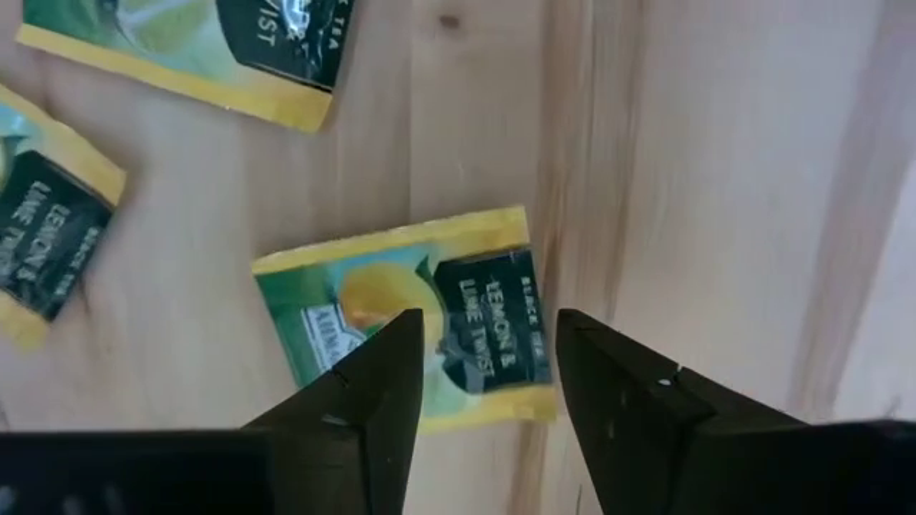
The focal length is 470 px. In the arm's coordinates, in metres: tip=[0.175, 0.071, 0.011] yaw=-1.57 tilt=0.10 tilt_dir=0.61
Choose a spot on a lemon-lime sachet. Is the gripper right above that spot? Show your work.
Lemon-lime sachet: at (450, 266)
Where the gripper would land: (498, 303)
Offset right in the image ≈ -0.013 m
Offset up in the image ≈ 0.010 m
Image right, in the arm's axes = (cos(yaw), sin(yaw)) = (cos(-1.57), sin(-1.57)) = (0.001, -1.000)
Image up, in the arm's axes = (-sin(yaw), cos(yaw)) = (1.000, 0.001)
Move = offset right × image right + offset up × image up = -0.013 × (0.001, -1.000) + 0.010 × (1.000, 0.001) = (0.010, 0.013) m
Target = tip + move = (0.175, 0.071) + (0.010, 0.013) = (0.185, 0.084) m
Distance to move = √(0.010² + 0.013²) = 0.016 m
Lined up (within 0.02 m)? 0.016 < 0.02, so yes
